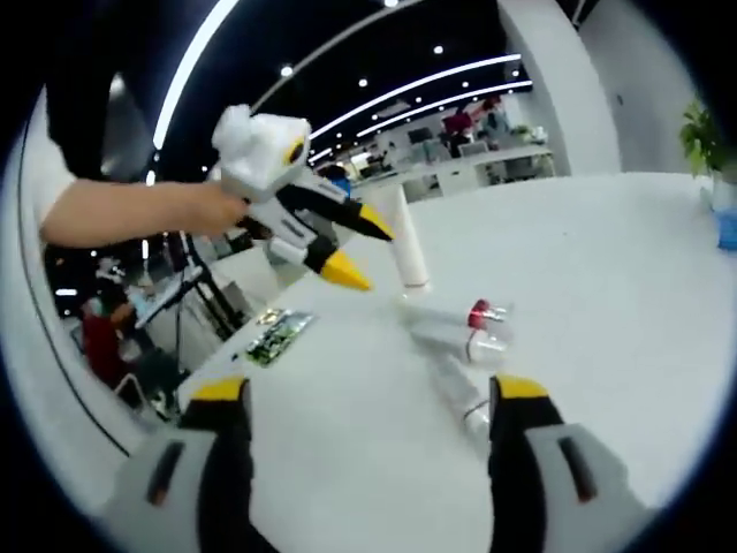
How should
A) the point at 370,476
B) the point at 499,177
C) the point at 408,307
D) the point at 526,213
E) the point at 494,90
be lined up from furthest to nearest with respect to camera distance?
the point at 494,90 > the point at 499,177 > the point at 526,213 > the point at 408,307 > the point at 370,476

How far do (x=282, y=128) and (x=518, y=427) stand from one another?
0.229 meters

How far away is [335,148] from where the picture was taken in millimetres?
5086

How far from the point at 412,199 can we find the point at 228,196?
11.591 ft

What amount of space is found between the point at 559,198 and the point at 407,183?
3.029m

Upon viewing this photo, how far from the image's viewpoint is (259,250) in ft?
6.648

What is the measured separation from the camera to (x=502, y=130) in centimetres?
313.1

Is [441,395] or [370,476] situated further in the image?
[441,395]

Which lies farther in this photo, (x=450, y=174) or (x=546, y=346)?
(x=450, y=174)

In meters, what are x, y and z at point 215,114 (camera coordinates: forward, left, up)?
(2.416, 2.264, 2.344)

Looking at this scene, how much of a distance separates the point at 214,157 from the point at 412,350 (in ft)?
16.618

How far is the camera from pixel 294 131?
165mm

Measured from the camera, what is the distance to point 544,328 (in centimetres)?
21.8

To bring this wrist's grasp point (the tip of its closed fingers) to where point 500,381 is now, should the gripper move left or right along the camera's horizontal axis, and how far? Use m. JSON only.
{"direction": "right", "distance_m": 0.046}

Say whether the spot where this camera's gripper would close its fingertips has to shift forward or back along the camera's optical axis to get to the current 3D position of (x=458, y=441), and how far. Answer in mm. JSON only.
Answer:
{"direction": "forward", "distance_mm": 31}

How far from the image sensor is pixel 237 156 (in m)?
0.155

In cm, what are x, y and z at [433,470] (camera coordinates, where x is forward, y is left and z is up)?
(14.3, -5.2, -16.0)

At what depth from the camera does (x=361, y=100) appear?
394.4cm

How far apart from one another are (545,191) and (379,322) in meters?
0.690

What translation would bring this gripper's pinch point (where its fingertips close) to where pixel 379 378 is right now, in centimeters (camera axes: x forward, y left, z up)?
(13.8, 0.0, -6.8)

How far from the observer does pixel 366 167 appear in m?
5.297

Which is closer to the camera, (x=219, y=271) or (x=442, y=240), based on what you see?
(x=442, y=240)

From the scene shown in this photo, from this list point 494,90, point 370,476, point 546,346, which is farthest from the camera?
point 494,90

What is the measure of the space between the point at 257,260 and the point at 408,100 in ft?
16.629

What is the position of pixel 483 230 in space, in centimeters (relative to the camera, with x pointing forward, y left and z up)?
(51.9, -26.6, 10.2)

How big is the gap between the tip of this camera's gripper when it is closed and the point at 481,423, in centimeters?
9.6

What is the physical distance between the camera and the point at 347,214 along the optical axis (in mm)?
242
